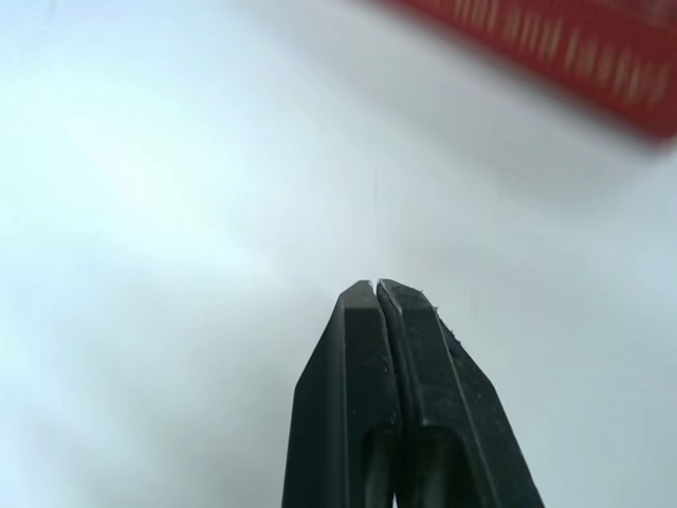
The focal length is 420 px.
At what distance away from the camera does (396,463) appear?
60 mm

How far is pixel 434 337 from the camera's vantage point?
0.069m

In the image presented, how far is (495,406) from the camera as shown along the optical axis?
0.061m

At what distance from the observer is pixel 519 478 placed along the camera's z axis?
5.4 centimetres

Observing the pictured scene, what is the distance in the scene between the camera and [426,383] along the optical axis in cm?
6.1

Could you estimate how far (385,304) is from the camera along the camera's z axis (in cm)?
7.9

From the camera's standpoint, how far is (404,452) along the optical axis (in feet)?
0.196

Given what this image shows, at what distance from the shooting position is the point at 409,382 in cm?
6.2
